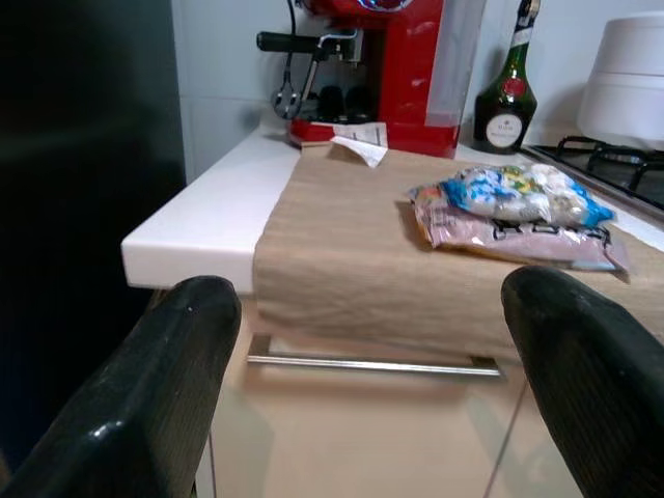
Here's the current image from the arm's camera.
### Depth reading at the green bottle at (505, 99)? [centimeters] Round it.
roughly 67 cm

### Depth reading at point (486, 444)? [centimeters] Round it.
roughly 39 cm

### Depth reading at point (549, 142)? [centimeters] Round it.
roughly 78 cm

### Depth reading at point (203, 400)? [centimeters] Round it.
roughly 8 cm

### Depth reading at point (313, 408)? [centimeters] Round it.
roughly 37 cm

